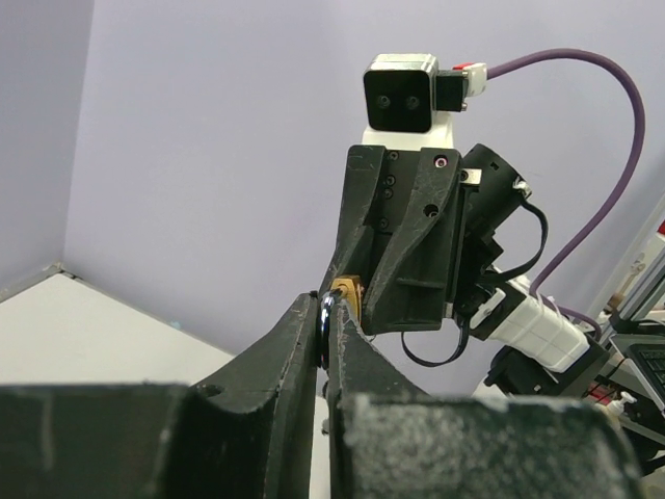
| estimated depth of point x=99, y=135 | 0.868 m |
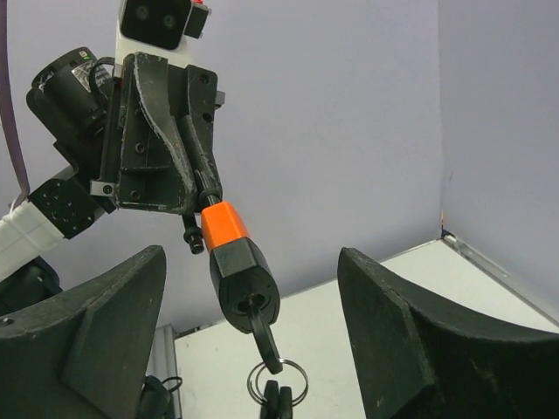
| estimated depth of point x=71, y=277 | 0.769 m |
